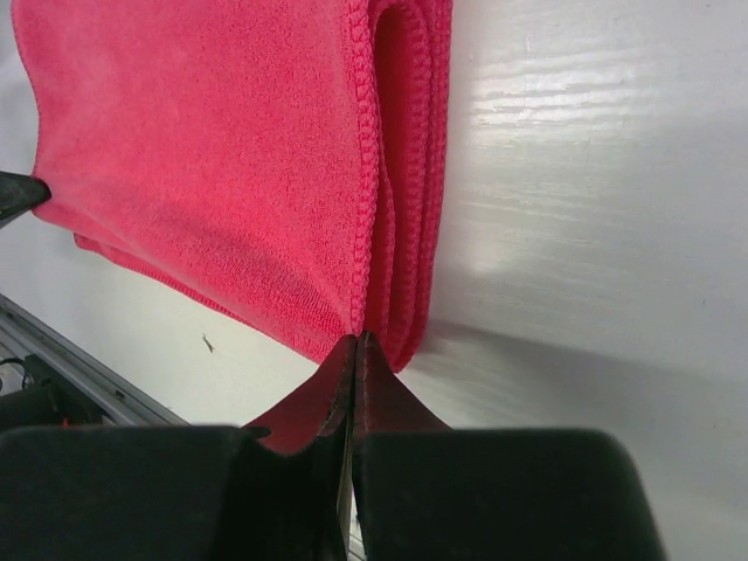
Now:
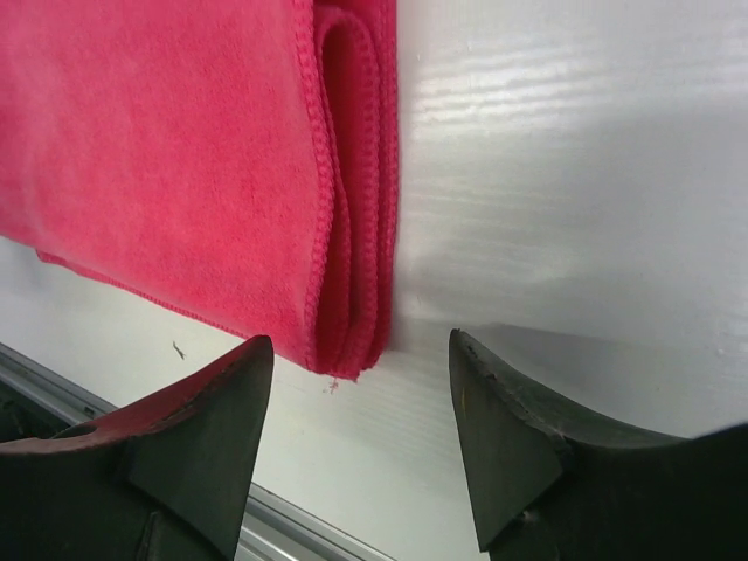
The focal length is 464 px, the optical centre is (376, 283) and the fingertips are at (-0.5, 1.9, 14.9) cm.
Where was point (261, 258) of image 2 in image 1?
[292, 255]
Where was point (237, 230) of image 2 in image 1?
[271, 225]
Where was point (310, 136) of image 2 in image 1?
[356, 119]
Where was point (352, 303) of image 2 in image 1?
[391, 306]
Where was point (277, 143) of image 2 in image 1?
[318, 132]
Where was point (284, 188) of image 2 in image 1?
[319, 180]
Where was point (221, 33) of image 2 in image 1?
[272, 18]
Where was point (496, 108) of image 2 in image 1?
[552, 113]
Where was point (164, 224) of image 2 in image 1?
[201, 216]
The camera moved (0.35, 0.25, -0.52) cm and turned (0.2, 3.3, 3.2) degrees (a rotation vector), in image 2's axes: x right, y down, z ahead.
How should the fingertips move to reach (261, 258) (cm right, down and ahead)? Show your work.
Match in image 1: (292, 255)
Lens distortion: small
Corrected for the turn = (292, 255) rotated by (-0.2, -3.3, -3.2) degrees = (263, 262)
Shift in y = 262 - 258 = 4 px, too small to triangulate
Estimated depth: about 17.8 cm
Right of the camera = (x - centre x) * depth / focal length = (261 - 376) * 17.8 / 464 = -4.4 cm
Down from the camera = (y - centre y) * depth / focal length = (258 - 283) * 17.8 / 464 = -1.0 cm
From the fingertips = (right, down, depth) - fingertips = (-4.4, -1.0, 17.8) - (-0.5, 1.9, 14.9) = (-3.9, -2.9, 2.9) cm
Between the fingers? no
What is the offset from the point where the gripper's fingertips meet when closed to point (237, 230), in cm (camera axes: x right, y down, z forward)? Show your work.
Match in image 1: (271, 225)
Lens distortion: small
Corrected for the turn = (271, 225) rotated by (-0.2, -3.3, -3.2) degrees = (239, 233)
Shift in y = 233 - 230 = 3 px, too small to triangulate
Estimated depth: about 18.4 cm
Right of the camera = (x - centre x) * depth / focal length = (237 - 376) * 18.4 / 464 = -5.5 cm
Down from the camera = (y - centre y) * depth / focal length = (230 - 283) * 18.4 / 464 = -2.1 cm
From the fingertips = (right, down, depth) - fingertips = (-5.5, -2.1, 18.4) - (-0.5, 1.9, 14.9) = (-5.0, -4.0, 3.5) cm
Between the fingers? no
